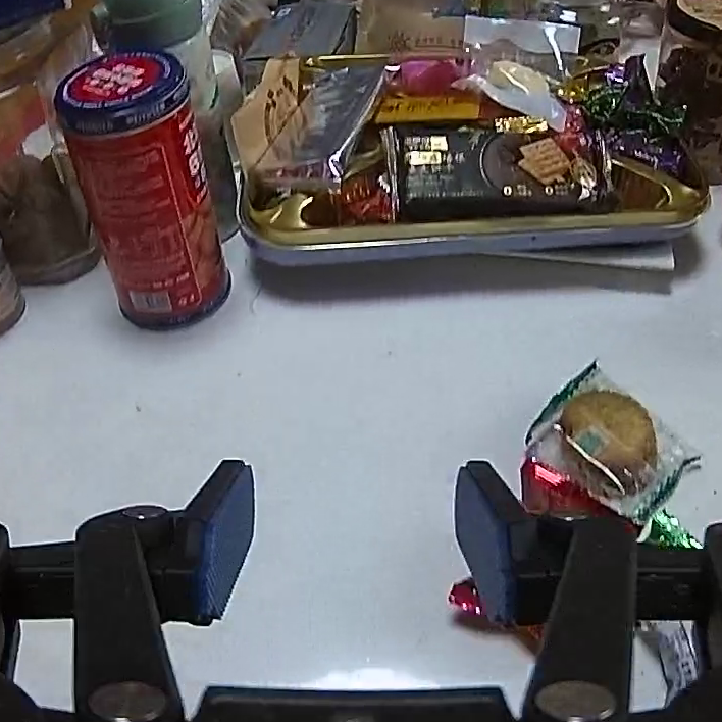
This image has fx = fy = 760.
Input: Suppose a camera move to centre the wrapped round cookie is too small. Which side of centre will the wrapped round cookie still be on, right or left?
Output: right
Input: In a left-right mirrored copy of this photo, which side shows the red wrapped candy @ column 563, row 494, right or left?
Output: left
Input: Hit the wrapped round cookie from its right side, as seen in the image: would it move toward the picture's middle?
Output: yes
